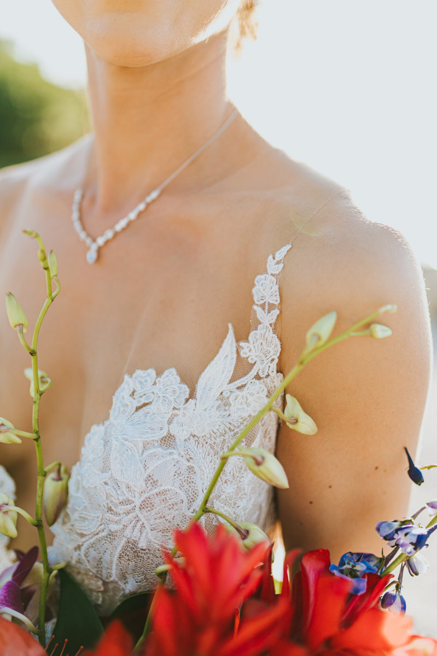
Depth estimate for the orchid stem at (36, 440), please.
about 54.0cm
